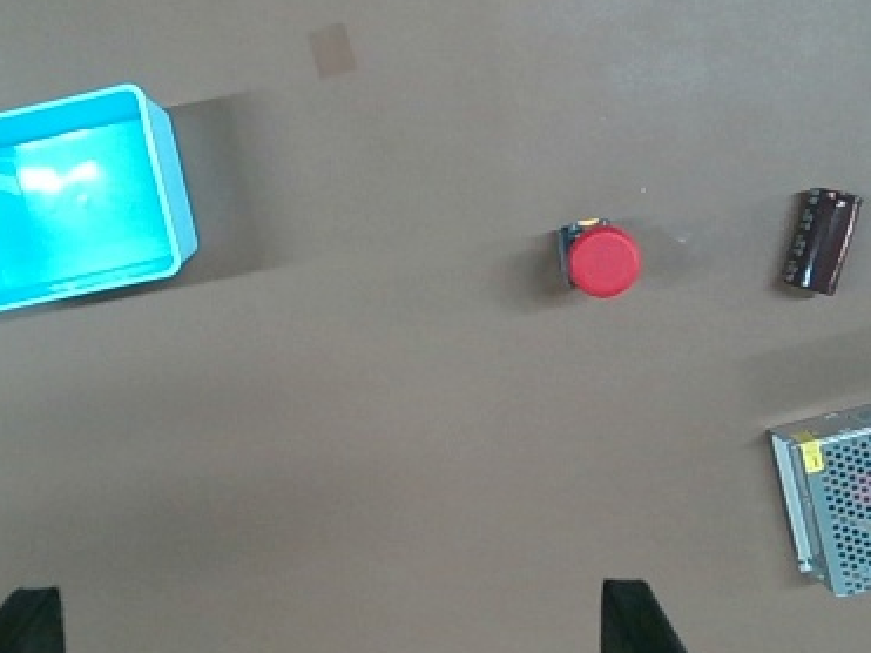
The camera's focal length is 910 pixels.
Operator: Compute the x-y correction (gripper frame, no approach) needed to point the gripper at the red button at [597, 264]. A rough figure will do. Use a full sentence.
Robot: To line the gripper up with the red button at [597, 264] in its own frame, it should move 12 cm to the right and 3 cm up.
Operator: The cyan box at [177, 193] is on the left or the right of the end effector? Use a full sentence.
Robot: To reach the cyan box at [177, 193], the hand has to go left.
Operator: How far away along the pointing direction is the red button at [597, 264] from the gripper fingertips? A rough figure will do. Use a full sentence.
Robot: In the gripper's forward direction, the gap from the tips to the red button at [597, 264] measures 33 cm.
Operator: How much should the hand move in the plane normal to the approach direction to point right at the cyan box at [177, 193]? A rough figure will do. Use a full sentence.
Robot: To line the gripper up with the cyan box at [177, 193] in its own frame, it should move 12 cm to the left and 7 cm up.
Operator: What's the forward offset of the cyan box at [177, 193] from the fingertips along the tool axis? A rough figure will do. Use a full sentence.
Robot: The approach-axis offset between the TCP and the cyan box at [177, 193] is 39 cm.
